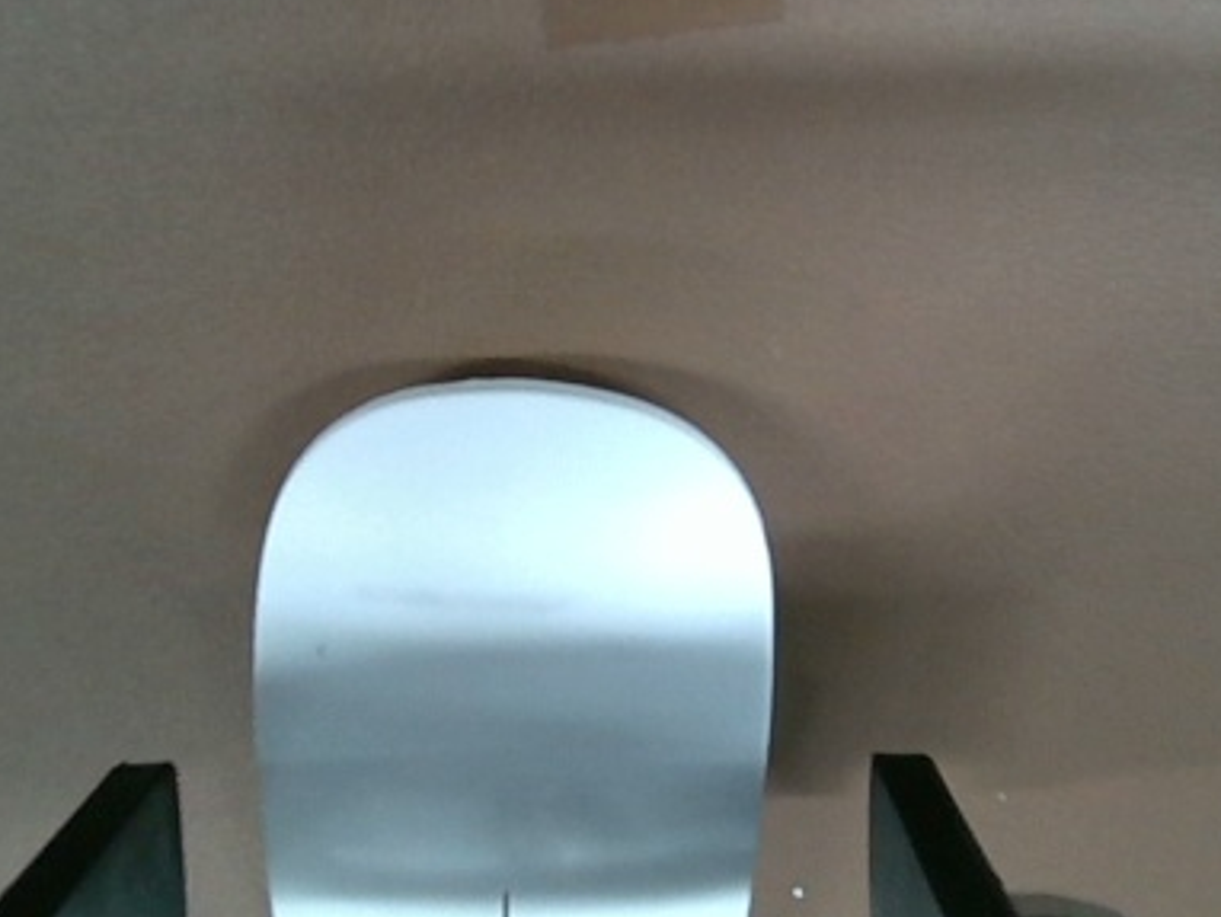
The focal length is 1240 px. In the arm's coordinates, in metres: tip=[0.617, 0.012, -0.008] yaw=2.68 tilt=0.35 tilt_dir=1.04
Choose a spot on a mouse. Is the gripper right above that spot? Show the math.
Mouse: pixel (519, 723)
Going straight down, the gripper lands at: (529, 788)
Offset right in the picture: about 0.000 m
Offset up in the picture: about 0.020 m
Picture right, in the arm's axes = (cos(yaw), sin(yaw)) = (cos(2.68), sin(2.68)) = (-0.895, 0.445)
Picture up, in the arm's axes = (-sin(yaw), cos(yaw)) = (-0.445, -0.895)
Move = offset right * picture right + offset up * picture up = 0.000 * (-0.895, 0.445) + 0.020 * (-0.445, -0.895) = (-0.009, -0.018) m
Target = tip + move = (0.617, 0.012) + (-0.009, -0.018) = (0.608, -0.006) m
Distance to move = sqrt((-0.009)^2 + (-0.018)^2) = 0.02012 m
Lined up (within 0.02 m)? 0.02012 >= 0.02, so no
